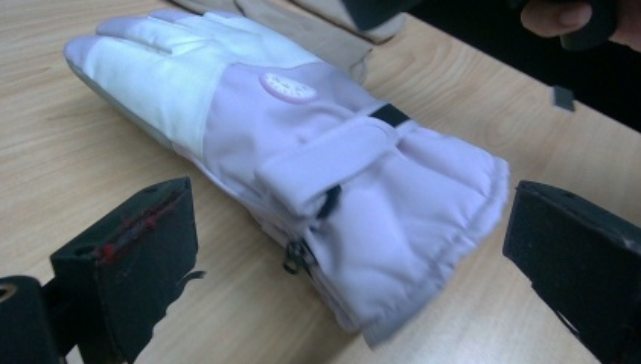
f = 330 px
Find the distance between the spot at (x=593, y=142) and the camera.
31.0 cm.
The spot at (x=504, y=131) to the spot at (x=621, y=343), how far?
27.0 cm.
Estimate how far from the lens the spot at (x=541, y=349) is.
17.5 cm.
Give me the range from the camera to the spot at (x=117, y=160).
20.8 cm.
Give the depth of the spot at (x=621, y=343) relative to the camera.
6.3 cm.
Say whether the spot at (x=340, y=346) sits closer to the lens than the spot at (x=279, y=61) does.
Yes.
